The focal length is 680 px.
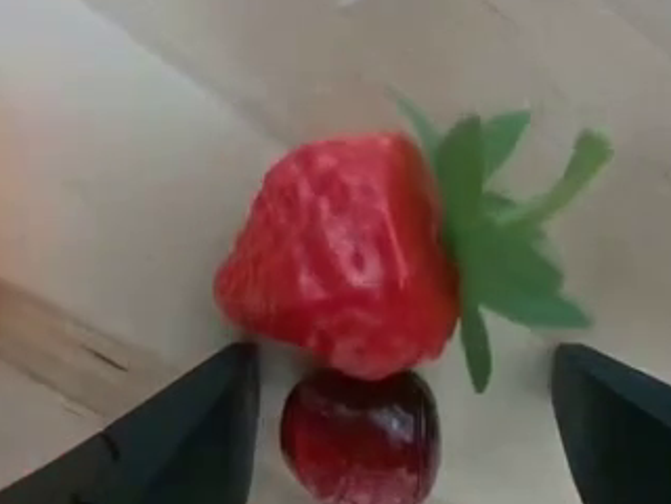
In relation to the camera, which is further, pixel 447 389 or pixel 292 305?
pixel 447 389

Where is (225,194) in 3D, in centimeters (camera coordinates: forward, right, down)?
(10.7, -1.7, -0.9)

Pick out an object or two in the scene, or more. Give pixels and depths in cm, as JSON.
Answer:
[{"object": "dark cherry", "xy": [361, 437], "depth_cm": 10.1}]

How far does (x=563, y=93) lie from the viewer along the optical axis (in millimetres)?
102

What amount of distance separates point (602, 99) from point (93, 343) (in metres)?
0.090

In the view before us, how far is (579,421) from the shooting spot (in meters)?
0.096

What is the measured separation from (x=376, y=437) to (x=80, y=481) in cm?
4.9

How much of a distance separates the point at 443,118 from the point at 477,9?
0.016 meters

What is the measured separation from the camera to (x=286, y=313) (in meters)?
0.089

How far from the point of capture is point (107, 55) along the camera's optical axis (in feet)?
0.334

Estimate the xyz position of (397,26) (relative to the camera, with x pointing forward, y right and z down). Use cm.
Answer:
(10.0, 0.9, -3.3)

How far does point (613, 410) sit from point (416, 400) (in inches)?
1.16

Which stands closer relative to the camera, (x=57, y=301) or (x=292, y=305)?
(x=292, y=305)

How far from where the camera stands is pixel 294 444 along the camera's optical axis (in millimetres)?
104

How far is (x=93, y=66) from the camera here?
10.2 centimetres

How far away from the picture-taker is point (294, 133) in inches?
4.10

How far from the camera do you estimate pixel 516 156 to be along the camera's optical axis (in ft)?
0.341
